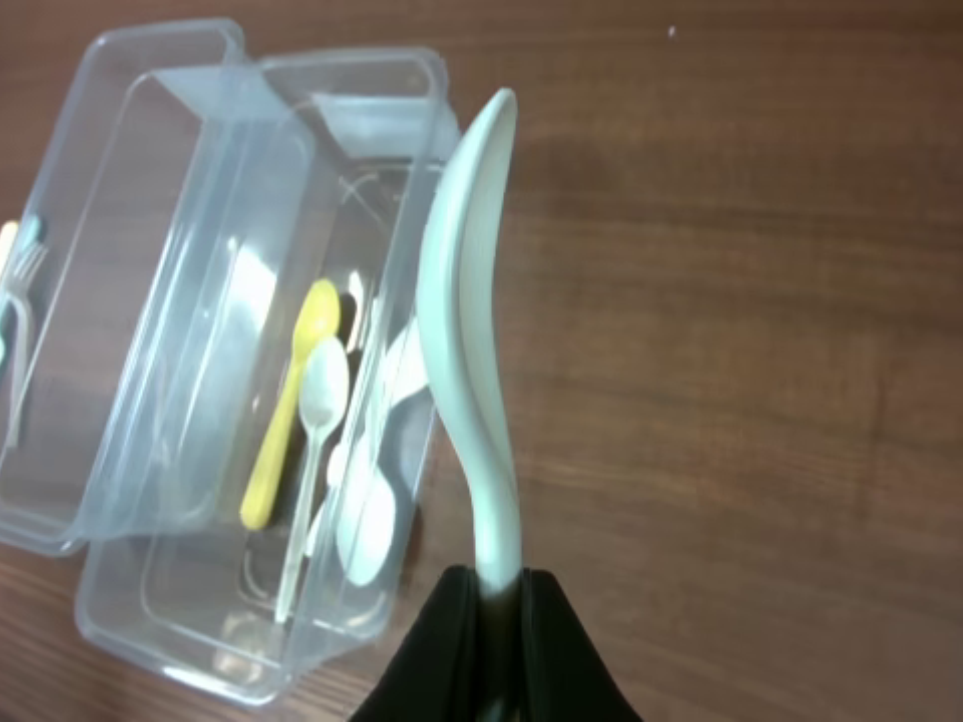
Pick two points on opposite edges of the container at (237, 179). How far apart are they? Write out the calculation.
True size: about 31.9 cm
Edge pixels: (133, 660), (274, 59)
Apparent size = sqrt((274 - 133)^2 + (660 - 59)^2) = 617 px
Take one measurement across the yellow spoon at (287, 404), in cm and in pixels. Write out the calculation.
True size: about 15.8 cm
Edge pixels: (244, 525), (332, 283)
Apparent size = sqrt((332 - 244)^2 + (525 - 283)^2) = 258 px
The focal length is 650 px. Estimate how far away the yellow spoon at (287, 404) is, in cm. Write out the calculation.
Distance from the camera = focal length * true size / apparent size = 650 * 15.8 / 258 = 39.8 cm
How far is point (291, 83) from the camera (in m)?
0.369
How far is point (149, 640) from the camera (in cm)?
31.3
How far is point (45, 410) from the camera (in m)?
0.489
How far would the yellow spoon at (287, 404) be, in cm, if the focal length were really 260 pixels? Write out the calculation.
Distance from the camera = focal length * true size / apparent size = 260 * 15.8 / 258 = 15.9 cm
